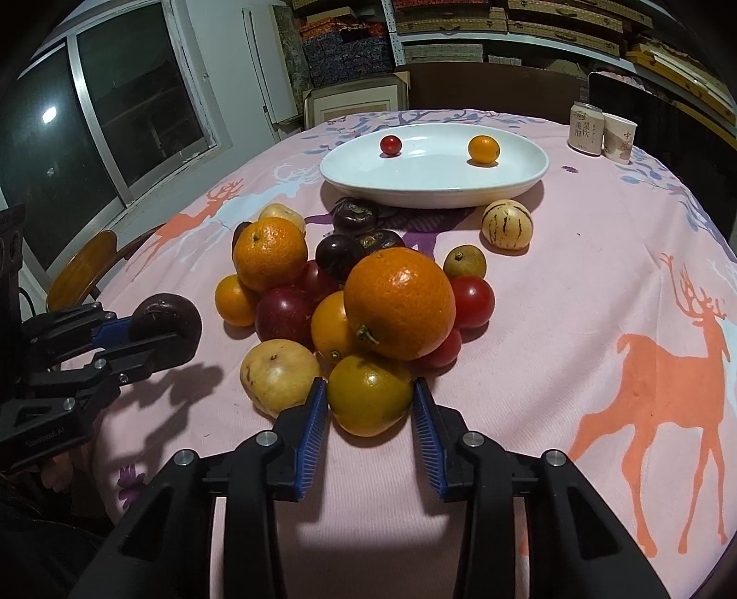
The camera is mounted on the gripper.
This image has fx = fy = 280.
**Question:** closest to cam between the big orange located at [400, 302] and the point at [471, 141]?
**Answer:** big orange located at [400, 302]

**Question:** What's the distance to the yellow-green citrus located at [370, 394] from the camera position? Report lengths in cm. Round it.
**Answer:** 11

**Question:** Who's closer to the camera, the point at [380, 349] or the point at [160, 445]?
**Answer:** point at [380, 349]

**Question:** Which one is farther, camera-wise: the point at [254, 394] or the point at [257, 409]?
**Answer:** point at [257, 409]

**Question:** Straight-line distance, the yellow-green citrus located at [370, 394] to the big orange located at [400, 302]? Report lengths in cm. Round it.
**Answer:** 4

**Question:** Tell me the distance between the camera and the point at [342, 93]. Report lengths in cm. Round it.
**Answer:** 119

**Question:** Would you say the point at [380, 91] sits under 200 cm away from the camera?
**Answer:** yes

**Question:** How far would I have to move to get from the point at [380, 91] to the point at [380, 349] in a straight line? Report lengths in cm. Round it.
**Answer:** 151

